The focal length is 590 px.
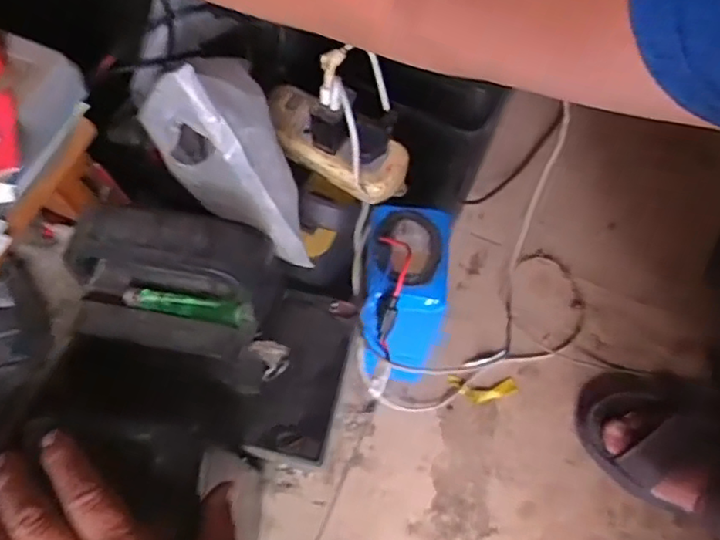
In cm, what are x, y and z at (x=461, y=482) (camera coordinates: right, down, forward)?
(11.6, 24.4, 68.5)

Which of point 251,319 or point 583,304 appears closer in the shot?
point 251,319

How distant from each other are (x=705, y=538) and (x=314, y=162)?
602 millimetres

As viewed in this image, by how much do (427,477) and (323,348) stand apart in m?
0.254

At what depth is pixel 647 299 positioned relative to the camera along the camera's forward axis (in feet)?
2.567

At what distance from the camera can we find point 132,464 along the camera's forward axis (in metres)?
0.323

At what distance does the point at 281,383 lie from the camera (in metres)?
0.513

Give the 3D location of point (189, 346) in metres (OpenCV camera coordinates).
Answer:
(-0.113, 0.051, 0.391)

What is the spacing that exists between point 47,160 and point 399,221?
0.269 meters

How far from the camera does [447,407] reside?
28.07 inches

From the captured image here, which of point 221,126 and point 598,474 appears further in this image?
point 598,474

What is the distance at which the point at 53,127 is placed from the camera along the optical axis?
0.381m

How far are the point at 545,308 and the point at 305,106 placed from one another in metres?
0.412

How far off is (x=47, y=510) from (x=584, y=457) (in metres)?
0.590

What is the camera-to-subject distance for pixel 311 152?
0.517 meters

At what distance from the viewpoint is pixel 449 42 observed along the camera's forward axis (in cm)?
25.2

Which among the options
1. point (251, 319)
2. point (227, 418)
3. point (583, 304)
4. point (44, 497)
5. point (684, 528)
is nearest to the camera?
point (44, 497)

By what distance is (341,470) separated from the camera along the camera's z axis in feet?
2.243

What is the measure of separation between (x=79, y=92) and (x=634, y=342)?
68.4 cm

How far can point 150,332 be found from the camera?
1.280 feet

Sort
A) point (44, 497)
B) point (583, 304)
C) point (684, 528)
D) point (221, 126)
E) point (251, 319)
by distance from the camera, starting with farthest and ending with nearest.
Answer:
1. point (583, 304)
2. point (684, 528)
3. point (251, 319)
4. point (221, 126)
5. point (44, 497)

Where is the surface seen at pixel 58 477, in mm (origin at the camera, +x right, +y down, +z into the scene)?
(-156, 107, 302)

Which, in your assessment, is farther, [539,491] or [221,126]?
[539,491]
